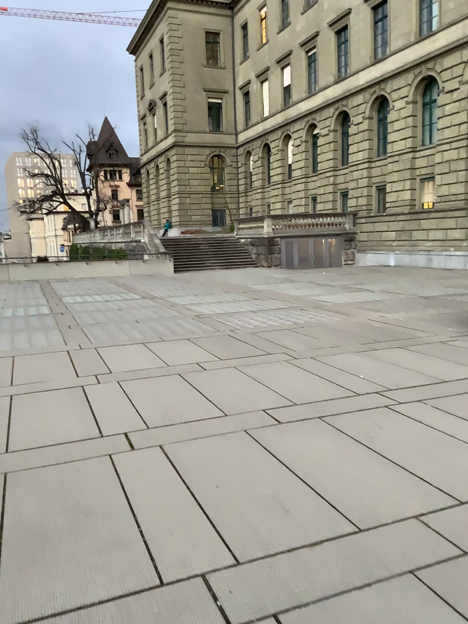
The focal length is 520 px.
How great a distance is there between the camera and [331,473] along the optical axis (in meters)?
3.62

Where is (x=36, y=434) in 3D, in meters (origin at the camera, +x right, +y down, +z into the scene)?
(-1.68, 1.10, 4.44)

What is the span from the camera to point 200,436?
170 inches

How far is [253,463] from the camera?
380 cm

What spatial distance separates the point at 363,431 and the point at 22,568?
9.14 ft

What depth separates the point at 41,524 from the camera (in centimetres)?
303

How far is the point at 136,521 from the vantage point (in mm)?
3039

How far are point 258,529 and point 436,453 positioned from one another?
1.71m

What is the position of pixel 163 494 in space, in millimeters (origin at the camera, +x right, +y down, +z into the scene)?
(-453, 1234, 3365)

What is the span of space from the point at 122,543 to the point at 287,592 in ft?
3.14

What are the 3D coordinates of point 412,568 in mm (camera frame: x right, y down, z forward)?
(885, 1300, 2559)

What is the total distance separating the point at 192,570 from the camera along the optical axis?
258cm

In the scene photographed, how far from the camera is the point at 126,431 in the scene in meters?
4.47

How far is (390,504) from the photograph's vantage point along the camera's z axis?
3.18 metres

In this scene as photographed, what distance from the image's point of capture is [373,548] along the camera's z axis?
8.94ft
